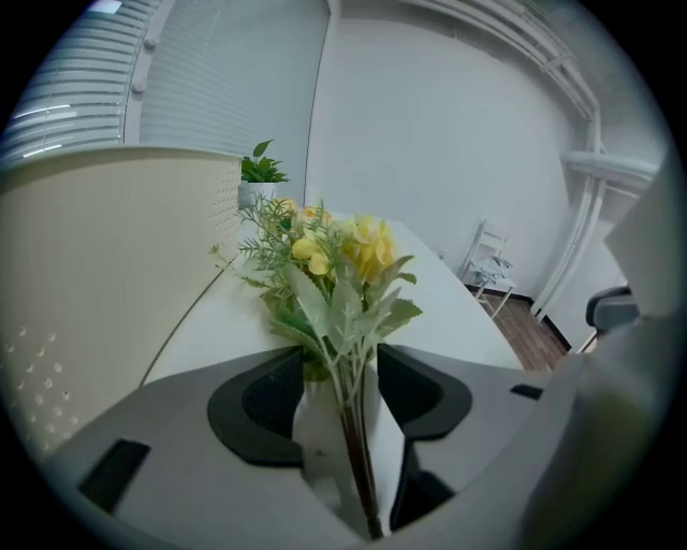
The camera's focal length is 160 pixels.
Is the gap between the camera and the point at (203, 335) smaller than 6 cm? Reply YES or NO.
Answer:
NO.
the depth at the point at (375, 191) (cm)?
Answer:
~124.7 cm.
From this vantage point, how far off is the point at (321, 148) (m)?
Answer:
~1.014 m.
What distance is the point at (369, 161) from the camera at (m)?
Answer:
~1.124 m.
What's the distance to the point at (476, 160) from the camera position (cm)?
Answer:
~99.9 cm.
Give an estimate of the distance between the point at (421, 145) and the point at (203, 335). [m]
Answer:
~1.591 m.
